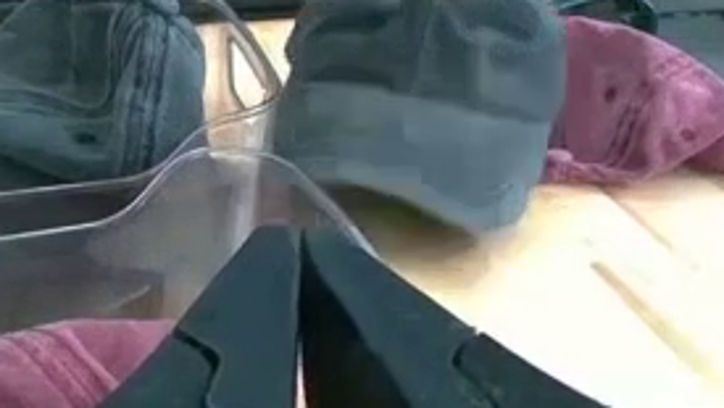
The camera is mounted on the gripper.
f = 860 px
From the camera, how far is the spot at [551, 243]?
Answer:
I'd estimate 44.8cm.
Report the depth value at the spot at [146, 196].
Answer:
The spot at [146, 196] sits about 29.9cm away.
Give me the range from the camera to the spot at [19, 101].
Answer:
32.0cm, roughly.
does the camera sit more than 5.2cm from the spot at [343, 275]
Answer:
Yes
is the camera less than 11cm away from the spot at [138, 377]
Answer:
Yes
